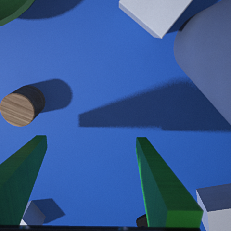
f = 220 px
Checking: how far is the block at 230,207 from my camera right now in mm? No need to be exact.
By my estimate, the block at 230,207 is 183 mm from the camera.

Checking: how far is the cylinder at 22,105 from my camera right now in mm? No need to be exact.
By my estimate, the cylinder at 22,105 is 155 mm from the camera.

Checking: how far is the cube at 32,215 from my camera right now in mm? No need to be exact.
By my estimate, the cube at 32,215 is 209 mm from the camera.

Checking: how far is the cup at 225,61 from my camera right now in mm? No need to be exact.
By my estimate, the cup at 225,61 is 67 mm from the camera.

